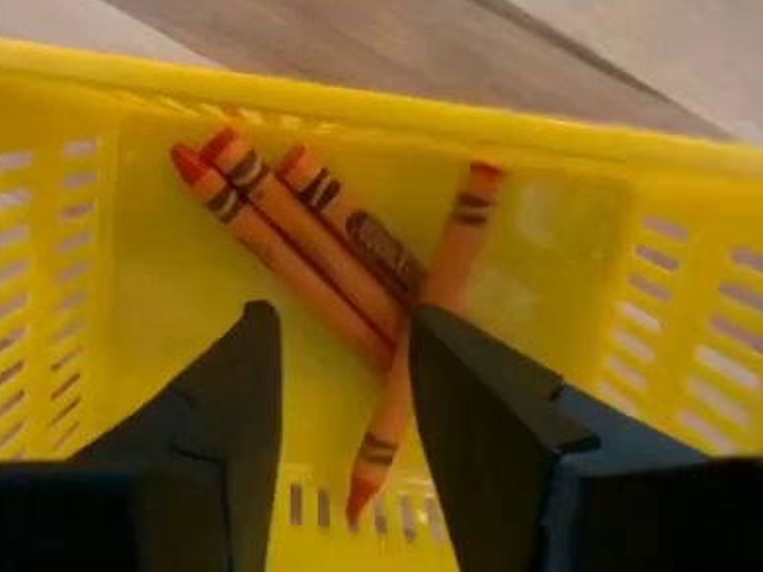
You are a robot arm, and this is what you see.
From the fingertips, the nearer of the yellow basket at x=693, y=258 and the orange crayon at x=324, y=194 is the orange crayon.
